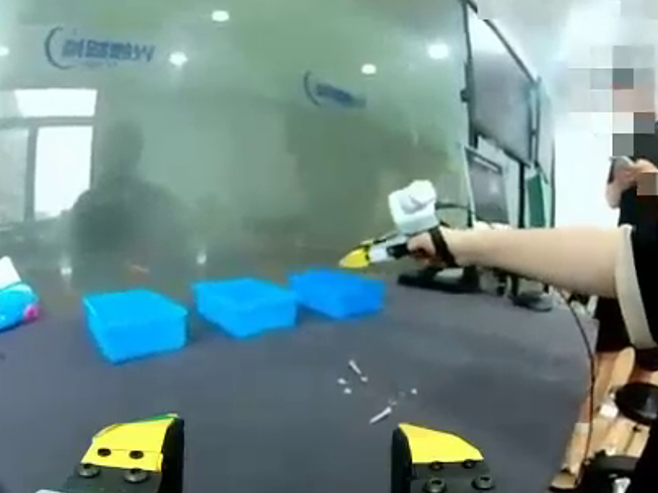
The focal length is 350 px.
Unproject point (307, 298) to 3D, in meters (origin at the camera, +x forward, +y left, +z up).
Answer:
(0.651, 0.041, -0.099)

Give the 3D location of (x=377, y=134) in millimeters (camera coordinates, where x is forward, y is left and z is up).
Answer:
(1047, -156, 356)

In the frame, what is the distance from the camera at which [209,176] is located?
710 mm

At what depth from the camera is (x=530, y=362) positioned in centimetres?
40.8

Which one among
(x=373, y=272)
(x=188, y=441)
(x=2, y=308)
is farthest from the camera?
(x=373, y=272)

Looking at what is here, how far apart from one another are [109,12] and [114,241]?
20.22 inches

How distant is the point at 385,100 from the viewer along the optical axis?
1.062m

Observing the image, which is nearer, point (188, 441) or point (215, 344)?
point (188, 441)

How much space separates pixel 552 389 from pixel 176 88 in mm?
837

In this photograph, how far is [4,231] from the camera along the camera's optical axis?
42.5cm

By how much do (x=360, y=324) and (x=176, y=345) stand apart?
0.983 ft

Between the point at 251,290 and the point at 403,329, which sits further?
the point at 251,290

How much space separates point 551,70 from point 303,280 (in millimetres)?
2517

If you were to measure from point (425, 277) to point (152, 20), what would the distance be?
92.9 centimetres

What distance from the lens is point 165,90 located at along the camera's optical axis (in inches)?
24.32

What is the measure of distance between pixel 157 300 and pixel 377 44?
103.4cm

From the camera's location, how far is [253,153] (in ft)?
2.547

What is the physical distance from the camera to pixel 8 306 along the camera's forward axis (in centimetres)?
36.6

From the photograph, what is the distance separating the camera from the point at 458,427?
0.267 meters

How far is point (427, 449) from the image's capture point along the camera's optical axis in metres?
0.084

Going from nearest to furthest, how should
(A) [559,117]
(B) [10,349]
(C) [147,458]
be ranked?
(C) [147,458] < (B) [10,349] < (A) [559,117]

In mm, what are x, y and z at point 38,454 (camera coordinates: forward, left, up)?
(155, 220, -155)
